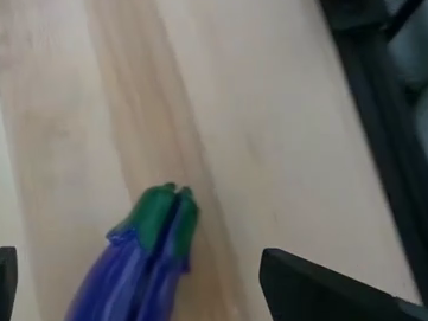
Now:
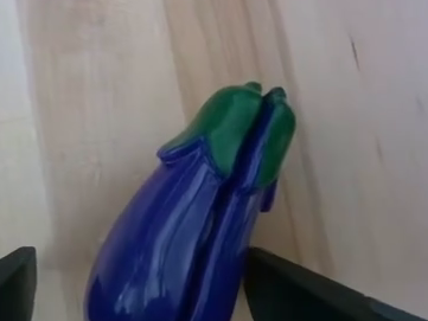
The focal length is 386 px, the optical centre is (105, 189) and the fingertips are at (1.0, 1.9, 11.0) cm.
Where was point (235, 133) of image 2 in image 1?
[156, 222]
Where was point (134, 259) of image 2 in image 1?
[92, 312]
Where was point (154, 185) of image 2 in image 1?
[105, 259]
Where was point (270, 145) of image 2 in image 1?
[180, 229]
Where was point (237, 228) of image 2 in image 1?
[160, 288]
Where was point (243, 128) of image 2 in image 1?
[161, 218]
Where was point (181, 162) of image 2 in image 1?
[123, 242]
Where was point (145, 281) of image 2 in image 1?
out of view
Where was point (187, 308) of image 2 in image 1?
out of view
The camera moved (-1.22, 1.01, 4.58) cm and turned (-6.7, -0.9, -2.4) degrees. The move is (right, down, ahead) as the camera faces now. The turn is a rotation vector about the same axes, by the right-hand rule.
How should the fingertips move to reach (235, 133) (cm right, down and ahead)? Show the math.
Match in image 1: (156, 222)
Lens distortion: small
With the camera's turn undone = (156, 222) rotated by (6.7, 0.9, 2.4) degrees = (162, 179)
Parallax in x = 162 − 235 = -73 px
Pixels from centre = 162 − 105 = 57 px
Depth = (focal length × move right − pixels from centre × move ahead) ÷ parallax = (386 × (-1.22) − 57 × 4.58) ÷ (-73) = (-470.92 − 261.06) ÷ (-73) = -731.98 ÷ (-73) = 10.0 cm
Right of the camera = (x − centre x) × depth ÷ focal length = (235 − 105) × 10.0 ÷ 386 = 3.4 cm
Down from the camera = (y − centre y) × depth ÷ focal length = (133 − 189) × 10.0 ÷ 386 = -1.5 cm
From the fingertips = (right, down, depth) − fingertips = (3.4, -1.5, 10.0) − (1.0, 1.9, 11.0) = (2.4, -3.4, -1.0) cm
If I closed now, would that point be between the fingertips? no
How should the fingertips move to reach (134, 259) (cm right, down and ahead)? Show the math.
Match in image 1: (92, 312)
Lens distortion: small
With the camera's turn undone = (92, 312) rotated by (6.7, 0.9, 2.4) degrees = (94, 263)
Parallax in x = 94 − 134 = -40 px
Pixels from centre = 94 − 105 = -11 px
Depth = (focal length × move right − pixels from centre × move ahead) ÷ parallax = (386 × (-1.22) − (-11) × 4.58) ÷ (-40) = (-470.92 − (-50.38)) ÷ (-40) = -420.54 ÷ (-40) = 10.5 cm
Right of the camera = (x − centre x) × depth ÷ focal length = (134 − 105) × 10.5 ÷ 386 = 0.8 cm
Down from the camera = (y − centre y) × depth ÷ focal length = (259 − 189) × 10.5 ÷ 386 = 1.9 cm
From the fingertips = (right, down, depth) − fingertips = (0.8, 1.9, 10.5) − (1.0, 1.9, 11.0) = (-0.2, 0.0, -0.5) cm
If I closed now, would that point be between the fingertips? yes
